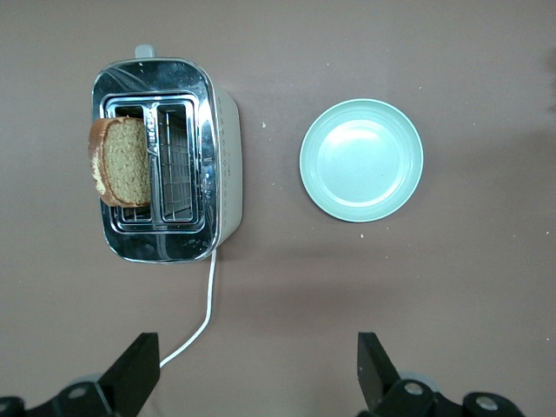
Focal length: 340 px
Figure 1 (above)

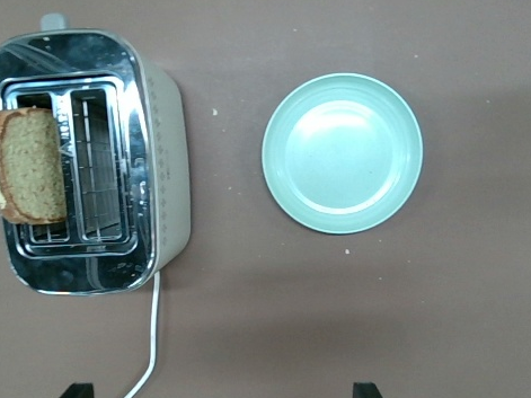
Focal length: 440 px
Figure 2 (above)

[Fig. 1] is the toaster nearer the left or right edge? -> Left.
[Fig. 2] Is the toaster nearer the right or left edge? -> Left.
